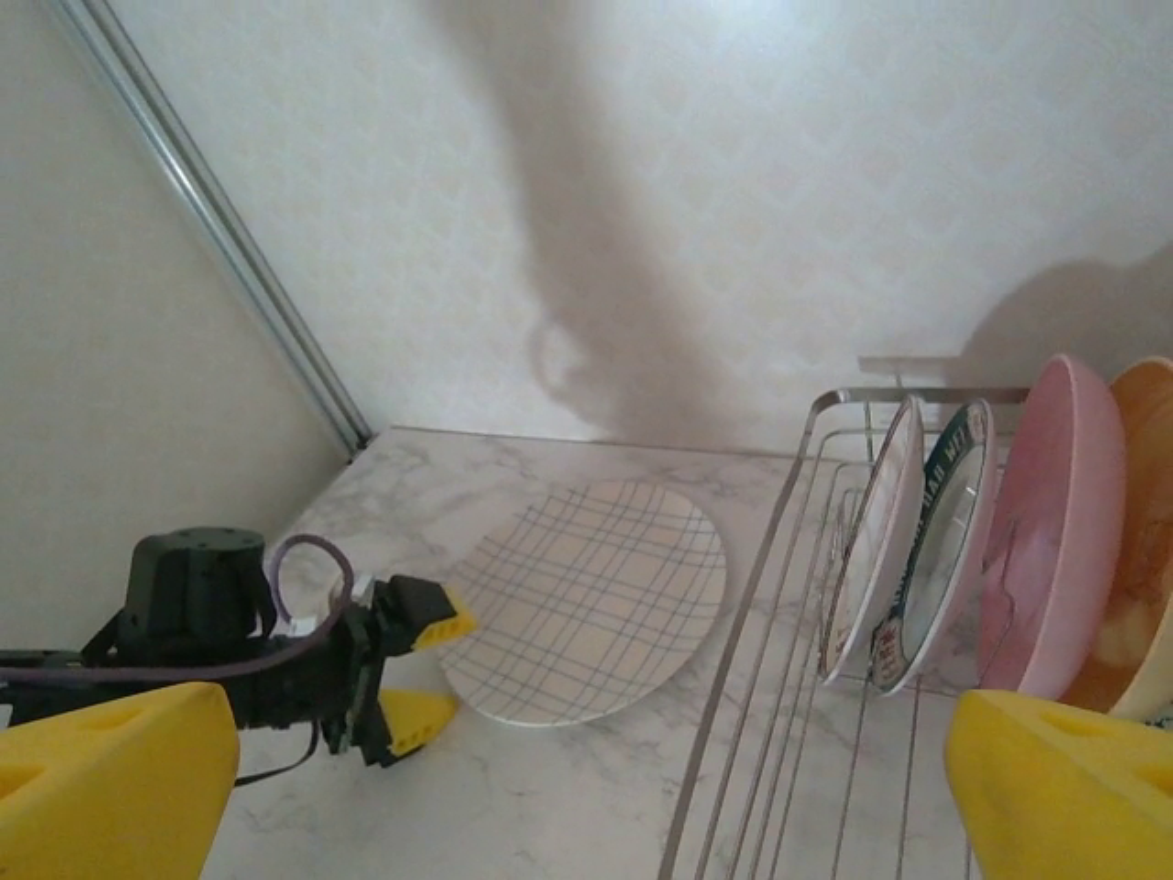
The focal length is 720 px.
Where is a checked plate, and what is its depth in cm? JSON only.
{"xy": [587, 602], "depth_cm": 59.7}
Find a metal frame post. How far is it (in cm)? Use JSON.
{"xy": [219, 228], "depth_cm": 80.1}
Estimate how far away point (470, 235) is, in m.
0.658
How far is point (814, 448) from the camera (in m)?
0.644
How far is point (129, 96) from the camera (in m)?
0.713
